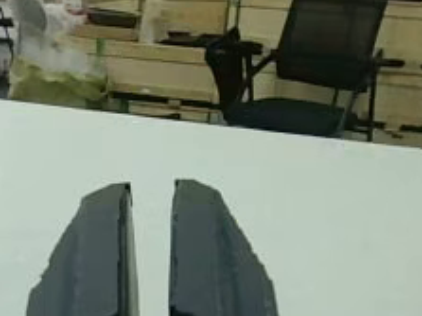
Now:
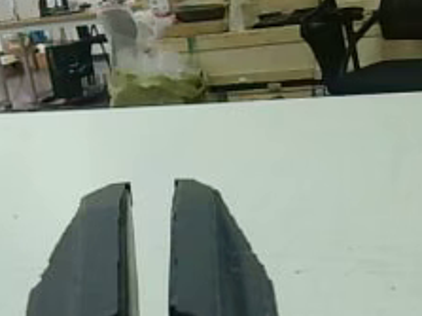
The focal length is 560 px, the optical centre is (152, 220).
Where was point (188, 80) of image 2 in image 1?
[92, 82]
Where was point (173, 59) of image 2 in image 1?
[80, 59]
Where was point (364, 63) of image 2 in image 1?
[257, 96]
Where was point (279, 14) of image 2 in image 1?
[187, 34]
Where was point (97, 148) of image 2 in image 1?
[0, 140]
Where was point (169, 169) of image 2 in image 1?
[74, 173]
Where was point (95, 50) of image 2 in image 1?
out of view
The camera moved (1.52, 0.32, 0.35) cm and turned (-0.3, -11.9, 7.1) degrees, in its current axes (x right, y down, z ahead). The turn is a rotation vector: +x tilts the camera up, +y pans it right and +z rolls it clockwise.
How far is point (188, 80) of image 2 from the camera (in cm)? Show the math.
Same point in image 1: (92, 82)
Lens distortion: small
Without the rotation = (92, 82) rotated by (0.3, 11.9, -7.1) degrees = (192, 81)
Parallax in x = 192 − 188 = 4 px, too small to triangulate
Depth by eye ≈ 251.5 cm
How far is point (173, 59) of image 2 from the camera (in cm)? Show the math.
Same point in image 1: (80, 59)
Lens distortion: small
Without the rotation = (80, 59) rotated by (0.3, 11.9, -7.1) degrees = (177, 60)
Parallax in x = 177 − 173 = 4 px, too small to triangulate
Depth by eye ≈ 263.7 cm
